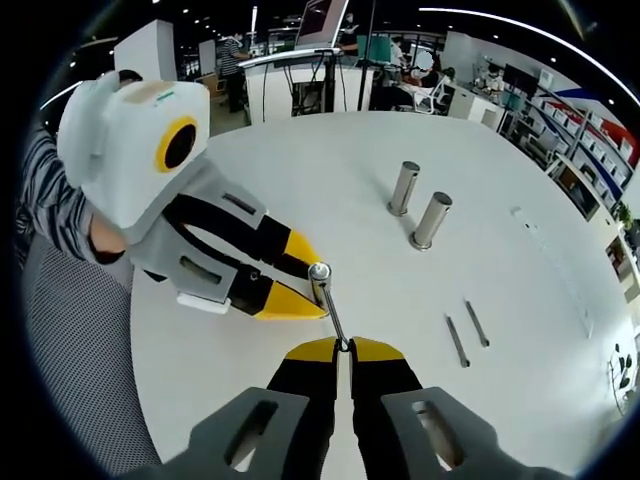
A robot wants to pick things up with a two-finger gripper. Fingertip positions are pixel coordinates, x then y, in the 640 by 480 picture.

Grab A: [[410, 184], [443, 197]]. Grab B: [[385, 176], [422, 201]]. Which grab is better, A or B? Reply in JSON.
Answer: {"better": "B", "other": "finger_hits_object"}

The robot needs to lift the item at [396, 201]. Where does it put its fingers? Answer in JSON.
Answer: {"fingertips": [[386, 181], [421, 194]]}

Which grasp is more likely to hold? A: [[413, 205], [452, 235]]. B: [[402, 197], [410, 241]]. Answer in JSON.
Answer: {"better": "A", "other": "misses"}

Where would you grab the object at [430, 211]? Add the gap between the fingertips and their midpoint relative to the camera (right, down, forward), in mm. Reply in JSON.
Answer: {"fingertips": [[413, 210], [449, 231]], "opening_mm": 42, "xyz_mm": [97, -24, 193]}

